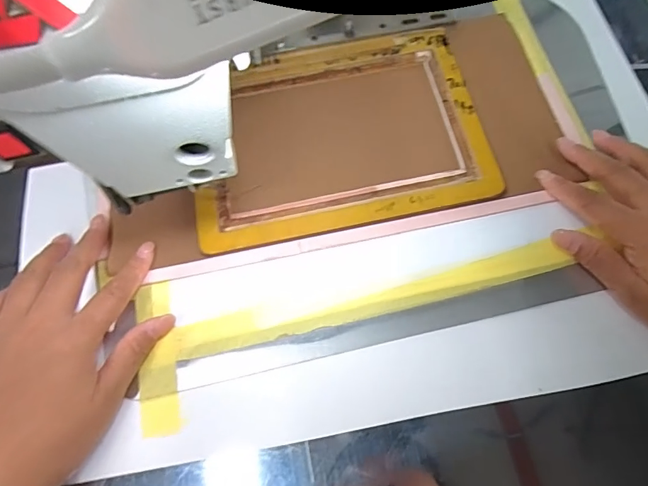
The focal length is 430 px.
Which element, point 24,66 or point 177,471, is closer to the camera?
point 24,66

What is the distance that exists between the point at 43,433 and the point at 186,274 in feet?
0.392

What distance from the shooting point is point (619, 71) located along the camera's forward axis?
0.348 meters

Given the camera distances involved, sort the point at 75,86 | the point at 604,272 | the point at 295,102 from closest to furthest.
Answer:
the point at 75,86 < the point at 604,272 < the point at 295,102

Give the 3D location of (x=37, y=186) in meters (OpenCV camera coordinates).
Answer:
(-0.227, -0.045, 0.361)

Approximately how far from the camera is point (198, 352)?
293mm

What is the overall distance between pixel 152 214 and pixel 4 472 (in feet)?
0.610

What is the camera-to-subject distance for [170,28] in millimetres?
121

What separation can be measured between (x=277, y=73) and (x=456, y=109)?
0.156 meters

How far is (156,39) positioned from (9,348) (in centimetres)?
21.7

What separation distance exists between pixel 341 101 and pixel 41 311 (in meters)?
0.263

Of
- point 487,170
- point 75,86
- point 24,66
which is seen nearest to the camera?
point 24,66

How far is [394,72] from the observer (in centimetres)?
36.5

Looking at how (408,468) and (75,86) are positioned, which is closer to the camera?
(75,86)

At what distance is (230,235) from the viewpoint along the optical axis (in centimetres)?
31.9

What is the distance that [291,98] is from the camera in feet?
1.181

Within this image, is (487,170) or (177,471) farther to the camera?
(487,170)

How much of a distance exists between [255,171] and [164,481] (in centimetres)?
22.1

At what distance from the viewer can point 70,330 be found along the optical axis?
0.855 feet

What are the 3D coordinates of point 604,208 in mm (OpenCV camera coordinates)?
(192, -24, 277)

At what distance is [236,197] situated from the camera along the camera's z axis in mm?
336

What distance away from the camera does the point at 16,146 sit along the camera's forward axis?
0.197 metres

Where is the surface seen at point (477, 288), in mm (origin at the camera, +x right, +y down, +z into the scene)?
(109, 32, 293)
